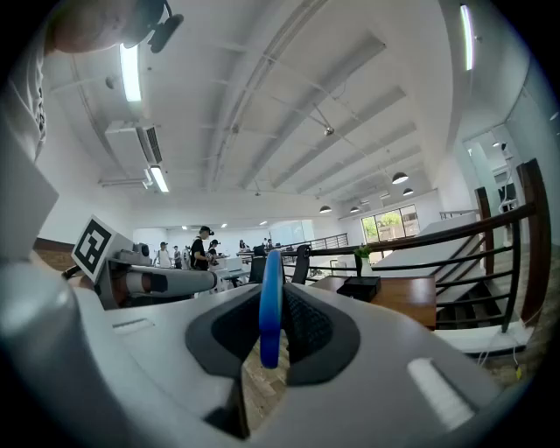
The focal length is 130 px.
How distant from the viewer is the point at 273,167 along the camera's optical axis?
4486mm

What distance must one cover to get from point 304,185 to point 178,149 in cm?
513.2

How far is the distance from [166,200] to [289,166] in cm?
461.3

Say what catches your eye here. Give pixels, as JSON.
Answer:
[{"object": "scissors", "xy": [269, 323]}]

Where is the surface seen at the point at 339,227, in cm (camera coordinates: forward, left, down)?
(731.3, -358.2, 42.4)

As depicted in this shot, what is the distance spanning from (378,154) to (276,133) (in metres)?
3.80

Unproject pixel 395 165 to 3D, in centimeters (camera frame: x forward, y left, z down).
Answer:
(415.4, -486.1, -225.3)

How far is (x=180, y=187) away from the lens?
4.01m

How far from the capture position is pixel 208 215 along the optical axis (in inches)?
183.16

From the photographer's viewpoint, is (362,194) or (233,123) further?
(362,194)

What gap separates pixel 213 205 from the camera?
186.76 inches

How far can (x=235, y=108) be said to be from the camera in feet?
5.83

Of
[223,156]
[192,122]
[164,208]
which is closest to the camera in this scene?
[192,122]

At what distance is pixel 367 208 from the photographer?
6316 mm

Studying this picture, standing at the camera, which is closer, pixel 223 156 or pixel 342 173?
pixel 223 156

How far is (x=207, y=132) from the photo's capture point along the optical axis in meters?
2.31

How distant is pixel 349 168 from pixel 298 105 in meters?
3.60

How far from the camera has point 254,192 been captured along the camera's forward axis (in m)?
5.50
